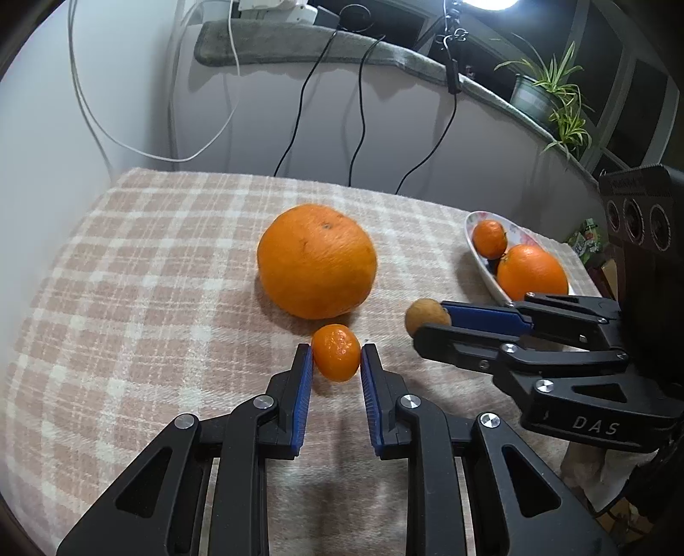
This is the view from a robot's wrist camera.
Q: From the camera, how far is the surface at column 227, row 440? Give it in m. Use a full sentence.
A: The estimated depth of the surface at column 227, row 440 from the camera is 0.060 m.
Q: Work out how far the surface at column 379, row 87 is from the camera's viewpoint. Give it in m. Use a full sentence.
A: The range from the camera to the surface at column 379, row 87 is 0.338 m.
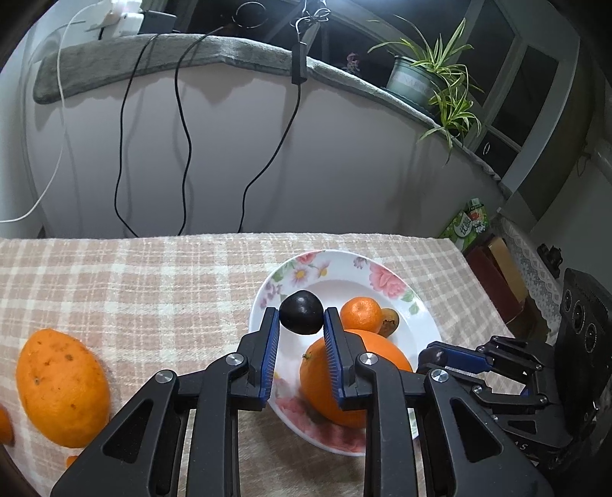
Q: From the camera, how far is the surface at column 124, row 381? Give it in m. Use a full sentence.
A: The estimated depth of the surface at column 124, row 381 from the camera is 0.108 m.
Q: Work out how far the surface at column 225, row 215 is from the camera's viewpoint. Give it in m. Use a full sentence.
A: The range from the camera to the surface at column 225, row 215 is 0.434 m.
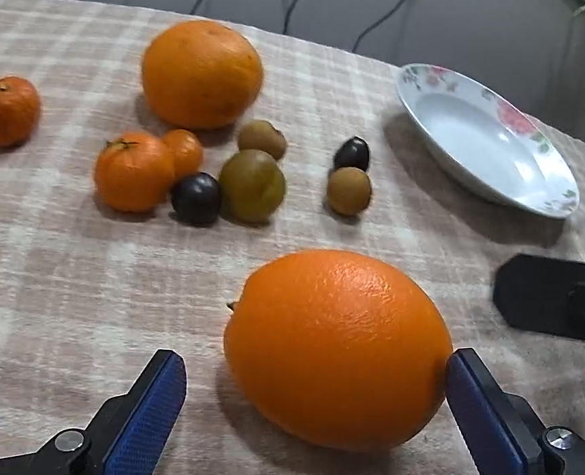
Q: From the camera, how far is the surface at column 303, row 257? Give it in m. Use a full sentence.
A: The estimated depth of the surface at column 303, row 257 from the camera is 0.126 m.
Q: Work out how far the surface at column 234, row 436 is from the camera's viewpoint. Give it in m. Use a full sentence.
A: The range from the camera to the surface at column 234, row 436 is 0.135 m.
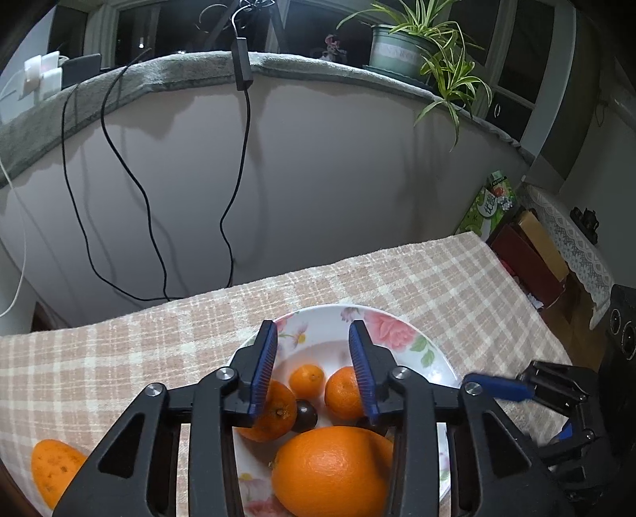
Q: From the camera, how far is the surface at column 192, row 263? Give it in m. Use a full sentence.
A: The estimated depth of the surface at column 192, row 263 from the camera is 0.395 m.
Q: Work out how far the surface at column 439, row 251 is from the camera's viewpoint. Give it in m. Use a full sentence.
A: The range from the camera to the surface at column 439, row 251 is 0.313 m.
